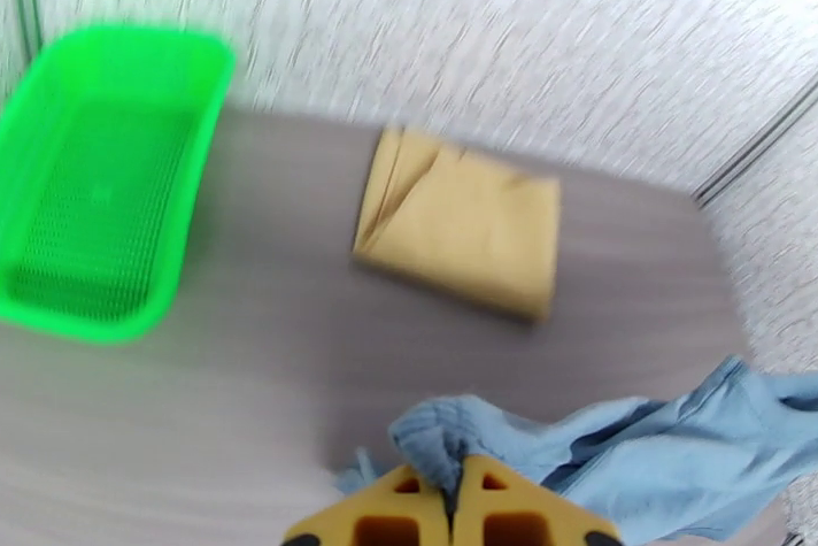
Prompt: Is the horizontal gap from the green basket at pixel (79,197) to the right edge bigger than half the image width?
Response: Yes.

Prompt: If the photo were mistakenly rotated 180 degrees and then flipped top-to-bottom, which side of centre would the green basket at pixel (79,197) be on, left or right?
Response: Right.

